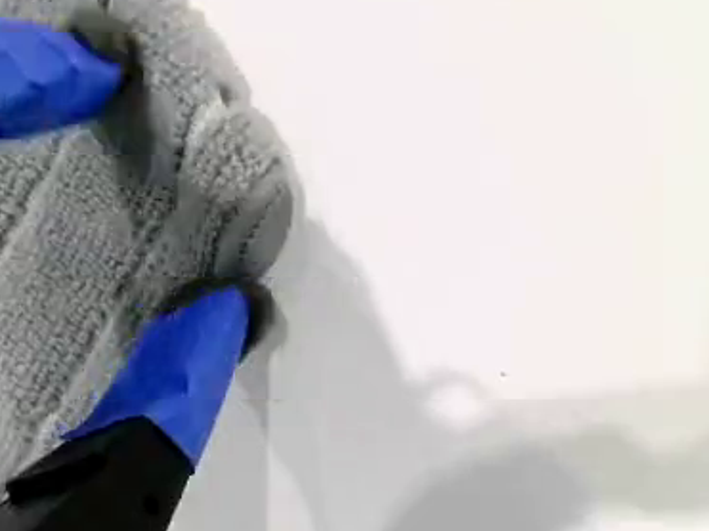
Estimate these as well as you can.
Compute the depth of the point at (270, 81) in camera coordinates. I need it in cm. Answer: 13.3 cm
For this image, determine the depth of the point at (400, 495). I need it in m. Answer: 0.144 m
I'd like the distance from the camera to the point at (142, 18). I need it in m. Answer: 0.135 m
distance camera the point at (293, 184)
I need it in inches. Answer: 5.3 in
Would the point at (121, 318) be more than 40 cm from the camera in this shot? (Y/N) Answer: N
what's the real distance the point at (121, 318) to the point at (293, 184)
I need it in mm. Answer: 42 mm
